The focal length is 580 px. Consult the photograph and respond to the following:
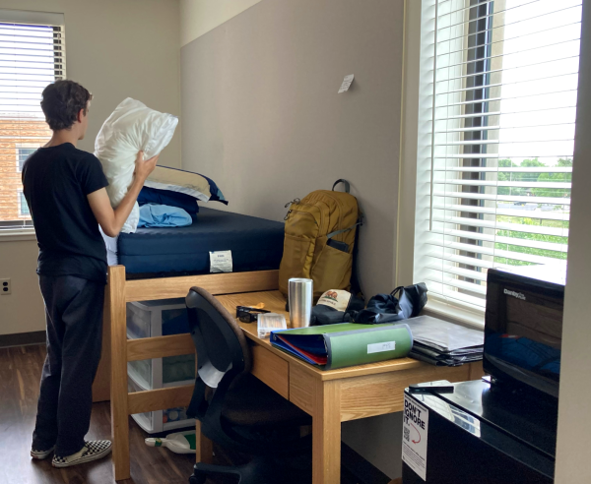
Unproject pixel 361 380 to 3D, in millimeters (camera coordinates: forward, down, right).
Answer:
(1549, 370, 175)

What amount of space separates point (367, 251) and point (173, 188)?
1.03m

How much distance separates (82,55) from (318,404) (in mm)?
3508

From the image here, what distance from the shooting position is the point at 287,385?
66.3 inches

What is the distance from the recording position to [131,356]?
2357 millimetres

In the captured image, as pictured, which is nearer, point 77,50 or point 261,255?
point 261,255

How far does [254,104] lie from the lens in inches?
124

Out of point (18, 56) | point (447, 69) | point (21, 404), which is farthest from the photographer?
point (18, 56)

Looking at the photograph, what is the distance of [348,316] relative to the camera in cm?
186

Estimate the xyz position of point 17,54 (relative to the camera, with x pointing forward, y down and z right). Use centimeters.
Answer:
(401, -130, -192)

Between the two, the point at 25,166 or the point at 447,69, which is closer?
the point at 447,69

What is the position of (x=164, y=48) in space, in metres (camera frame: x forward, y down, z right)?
(4.36, -1.46, -0.99)

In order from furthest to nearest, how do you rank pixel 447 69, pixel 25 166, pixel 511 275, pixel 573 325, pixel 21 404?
pixel 21 404
pixel 25 166
pixel 447 69
pixel 511 275
pixel 573 325

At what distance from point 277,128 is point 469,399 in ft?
6.70

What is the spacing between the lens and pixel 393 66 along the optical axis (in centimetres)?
205

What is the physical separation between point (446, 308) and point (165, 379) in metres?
1.43

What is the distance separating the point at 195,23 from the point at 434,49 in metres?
2.60

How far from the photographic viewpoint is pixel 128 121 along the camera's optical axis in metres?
2.34

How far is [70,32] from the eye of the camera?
407 centimetres

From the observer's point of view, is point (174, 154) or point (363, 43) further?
point (174, 154)

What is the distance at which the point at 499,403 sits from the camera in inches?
44.2

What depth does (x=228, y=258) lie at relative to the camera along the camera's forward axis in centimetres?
244

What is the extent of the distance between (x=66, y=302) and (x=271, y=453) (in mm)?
1017
